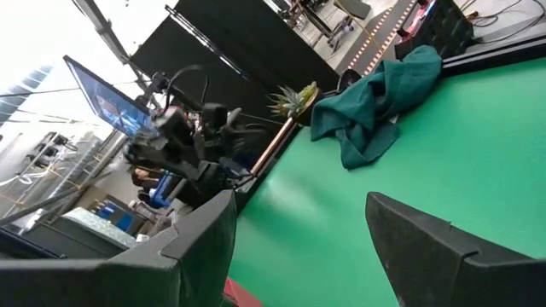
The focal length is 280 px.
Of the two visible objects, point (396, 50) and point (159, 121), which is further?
point (396, 50)

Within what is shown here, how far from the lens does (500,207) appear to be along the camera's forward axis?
24.0 cm

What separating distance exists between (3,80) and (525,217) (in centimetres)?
426.0

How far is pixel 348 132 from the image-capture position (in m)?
0.48

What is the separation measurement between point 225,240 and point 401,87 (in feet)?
1.31

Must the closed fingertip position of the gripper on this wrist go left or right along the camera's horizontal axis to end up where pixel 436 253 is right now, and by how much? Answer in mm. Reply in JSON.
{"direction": "right", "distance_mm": 29}

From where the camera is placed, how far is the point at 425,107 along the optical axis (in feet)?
1.34

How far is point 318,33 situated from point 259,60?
126.73 inches

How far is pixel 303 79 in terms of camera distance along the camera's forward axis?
8.530 ft

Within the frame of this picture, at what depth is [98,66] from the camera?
3.46m

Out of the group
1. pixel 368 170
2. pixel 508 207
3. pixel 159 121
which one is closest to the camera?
pixel 508 207

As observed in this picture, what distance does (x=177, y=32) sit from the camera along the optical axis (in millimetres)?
2287

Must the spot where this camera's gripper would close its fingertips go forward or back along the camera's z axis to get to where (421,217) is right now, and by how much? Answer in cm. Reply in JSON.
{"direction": "back", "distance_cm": 2.8}

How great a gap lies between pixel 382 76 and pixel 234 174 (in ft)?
1.64

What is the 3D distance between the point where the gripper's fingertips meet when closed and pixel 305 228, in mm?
369

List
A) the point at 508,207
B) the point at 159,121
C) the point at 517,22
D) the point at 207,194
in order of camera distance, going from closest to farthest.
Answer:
the point at 508,207, the point at 159,121, the point at 207,194, the point at 517,22

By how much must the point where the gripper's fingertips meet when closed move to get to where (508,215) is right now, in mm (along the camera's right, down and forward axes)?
(185, 32, 122)

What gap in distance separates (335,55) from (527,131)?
4530mm

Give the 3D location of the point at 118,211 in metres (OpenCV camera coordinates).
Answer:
(-2.560, 0.897, 4.432)

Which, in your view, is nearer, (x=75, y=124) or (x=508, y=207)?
(x=508, y=207)

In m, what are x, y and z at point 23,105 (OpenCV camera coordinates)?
(-3.187, -0.633, 3.440)

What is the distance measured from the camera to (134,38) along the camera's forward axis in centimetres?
331.7

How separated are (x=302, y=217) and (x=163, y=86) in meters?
1.30

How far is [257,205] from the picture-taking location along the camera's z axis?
69.7 centimetres

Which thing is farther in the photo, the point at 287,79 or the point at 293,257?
the point at 287,79

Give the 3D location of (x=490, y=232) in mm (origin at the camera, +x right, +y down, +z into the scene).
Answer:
(183, 66, 234)

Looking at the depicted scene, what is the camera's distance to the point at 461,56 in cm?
38.2
